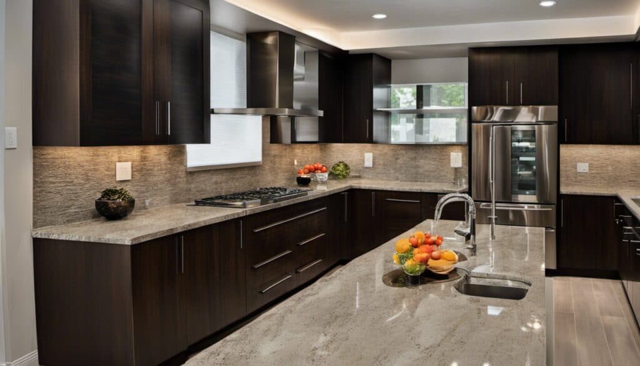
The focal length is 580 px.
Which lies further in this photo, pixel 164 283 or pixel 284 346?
pixel 164 283

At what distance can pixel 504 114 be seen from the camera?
5820mm

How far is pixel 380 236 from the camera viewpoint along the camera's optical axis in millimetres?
6125

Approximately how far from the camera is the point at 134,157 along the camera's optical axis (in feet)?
13.1

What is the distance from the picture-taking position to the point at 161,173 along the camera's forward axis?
14.0ft

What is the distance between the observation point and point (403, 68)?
6.75m

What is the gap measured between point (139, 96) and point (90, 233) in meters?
0.89

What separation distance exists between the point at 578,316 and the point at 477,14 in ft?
9.14

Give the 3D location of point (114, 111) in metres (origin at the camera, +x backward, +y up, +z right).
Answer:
(-3.29, 0.41, -1.18)

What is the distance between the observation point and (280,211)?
464 centimetres

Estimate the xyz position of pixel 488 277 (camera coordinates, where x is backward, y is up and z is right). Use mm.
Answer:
(-2424, -396, 707)

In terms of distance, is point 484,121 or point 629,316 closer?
point 629,316

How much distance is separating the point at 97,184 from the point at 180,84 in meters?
0.85

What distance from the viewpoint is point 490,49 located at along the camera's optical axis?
5.92m

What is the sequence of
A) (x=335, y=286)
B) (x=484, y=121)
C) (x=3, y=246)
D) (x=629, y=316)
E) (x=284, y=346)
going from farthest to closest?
(x=484, y=121) → (x=629, y=316) → (x=3, y=246) → (x=335, y=286) → (x=284, y=346)

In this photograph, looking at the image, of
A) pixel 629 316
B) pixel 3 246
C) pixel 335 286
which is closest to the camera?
pixel 335 286

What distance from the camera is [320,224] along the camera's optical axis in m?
5.51

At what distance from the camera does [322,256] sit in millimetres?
5598

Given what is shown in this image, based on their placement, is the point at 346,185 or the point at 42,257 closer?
the point at 42,257

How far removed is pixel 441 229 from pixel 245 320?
168 centimetres

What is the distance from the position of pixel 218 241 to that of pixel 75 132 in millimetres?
1168

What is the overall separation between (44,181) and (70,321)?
0.81 meters

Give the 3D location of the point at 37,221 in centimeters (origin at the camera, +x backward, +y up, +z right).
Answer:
(-328, -22, -160)
